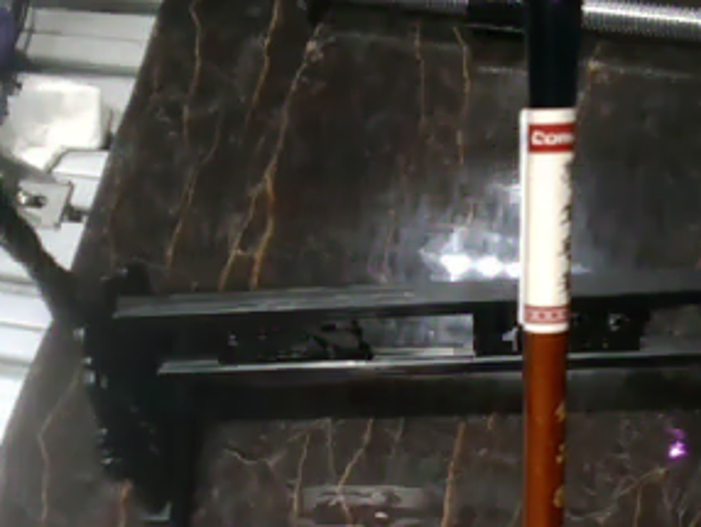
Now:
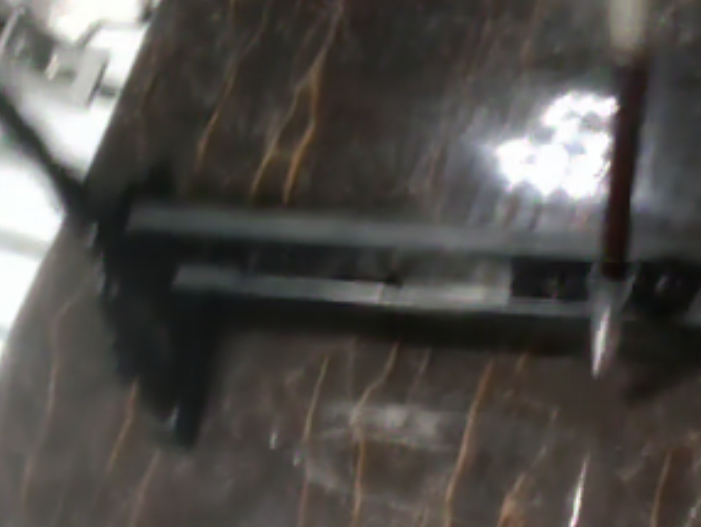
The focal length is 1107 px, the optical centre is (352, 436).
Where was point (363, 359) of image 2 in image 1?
[341, 435]
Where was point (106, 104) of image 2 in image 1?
[76, 224]
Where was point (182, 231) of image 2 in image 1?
[162, 325]
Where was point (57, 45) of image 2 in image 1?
[25, 173]
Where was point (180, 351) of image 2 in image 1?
[166, 446]
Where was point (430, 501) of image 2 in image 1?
out of view
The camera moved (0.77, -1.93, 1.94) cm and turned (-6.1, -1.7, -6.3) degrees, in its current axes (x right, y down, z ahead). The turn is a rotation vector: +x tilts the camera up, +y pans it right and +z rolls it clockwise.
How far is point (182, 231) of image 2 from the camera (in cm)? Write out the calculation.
In image 1: (162, 325)
Lens distortion: small
With the camera's turn undone = (162, 325) rotated by (6.1, 1.7, 6.3) degrees = (213, 186)
Shift in y = 186 − 231 = -45 px
Pixels from centre = 186 − 436 = -250 px
Depth = (focal length × move down − pixels from centre × move ahead) / shift = (1107 × (-1.93) − (-250) × 1.94) / (-45) = (-2136.51 − (-485)) / (-45) = -1651.51 / (-45) = 36.7 cm
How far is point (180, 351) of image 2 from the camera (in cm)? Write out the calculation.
In image 1: (166, 446)
Lens distortion: small
With the camera's turn undone = (166, 446) rotated by (6.1, 1.7, 6.3) degrees = (205, 309)
Shift in y = 309 − 351 = -42 px
Pixels from centre = 309 − 436 = -127 px
Depth = (focal length × move down − pixels from centre × move ahead) / shift = (1107 × (-1.93) − (-127) × 1.94) / (-42) = (-2136.51 − (-246.38)) / (-42) = -1890.13 / (-42) = 45.0 cm
